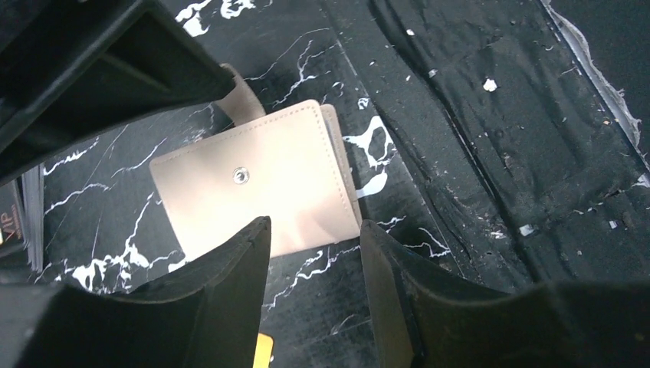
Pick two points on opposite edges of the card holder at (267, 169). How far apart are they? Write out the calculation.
Physical size ≈ 11.0 cm
Edges: (164, 204), (347, 160)
Apparent size = √((347 - 164)² + (204 - 160)²) = 188 px
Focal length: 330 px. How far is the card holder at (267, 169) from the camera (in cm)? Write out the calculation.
Depth = focal length × physical size / apparent size = 330 × 11.0 / 188 = 19.3 cm
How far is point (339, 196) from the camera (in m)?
0.180
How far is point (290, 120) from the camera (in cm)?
17.9
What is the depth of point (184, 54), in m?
0.137
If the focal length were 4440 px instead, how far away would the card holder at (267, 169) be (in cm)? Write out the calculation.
Depth = focal length × physical size / apparent size = 4440 × 11.0 / 188 = 259.8 cm
